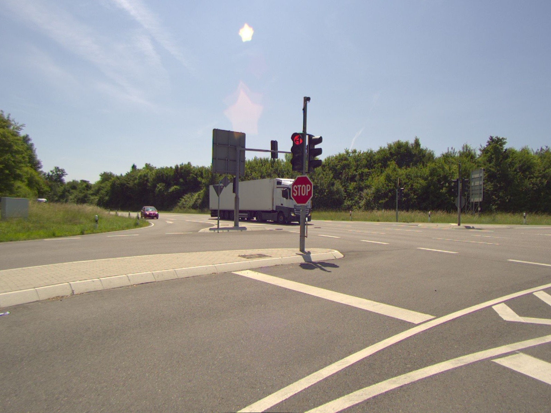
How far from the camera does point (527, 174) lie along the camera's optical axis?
1911 inches

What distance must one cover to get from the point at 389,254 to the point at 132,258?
758cm

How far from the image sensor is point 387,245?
43.2 ft

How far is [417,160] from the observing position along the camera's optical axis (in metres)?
57.1

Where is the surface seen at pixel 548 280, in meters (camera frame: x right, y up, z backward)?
(5.76, -1.50, -7.39)

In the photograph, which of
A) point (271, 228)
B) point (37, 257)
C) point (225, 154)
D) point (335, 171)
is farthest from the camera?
point (335, 171)

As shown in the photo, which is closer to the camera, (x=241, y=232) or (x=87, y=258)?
(x=87, y=258)

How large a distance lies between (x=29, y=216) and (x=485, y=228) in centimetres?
2750

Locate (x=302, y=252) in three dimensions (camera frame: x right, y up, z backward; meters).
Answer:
(0.78, -1.30, -10.03)

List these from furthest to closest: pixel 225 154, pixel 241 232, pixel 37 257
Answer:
pixel 225 154 → pixel 241 232 → pixel 37 257

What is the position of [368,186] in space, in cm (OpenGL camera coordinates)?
(1481, 303, -5468)

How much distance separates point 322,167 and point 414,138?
16220mm

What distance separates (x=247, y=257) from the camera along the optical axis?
8.72 metres

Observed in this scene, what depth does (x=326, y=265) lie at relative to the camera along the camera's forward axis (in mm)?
8686

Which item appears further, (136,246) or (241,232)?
(241,232)

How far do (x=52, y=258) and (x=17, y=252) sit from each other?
1.93 m

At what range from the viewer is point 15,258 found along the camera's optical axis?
8.95 metres

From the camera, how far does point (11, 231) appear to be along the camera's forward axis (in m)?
15.2

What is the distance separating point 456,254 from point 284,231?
31.3 feet

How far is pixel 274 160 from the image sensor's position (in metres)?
65.6

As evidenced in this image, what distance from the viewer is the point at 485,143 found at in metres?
53.6

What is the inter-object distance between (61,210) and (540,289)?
26.3m

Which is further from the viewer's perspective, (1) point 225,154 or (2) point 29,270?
(1) point 225,154
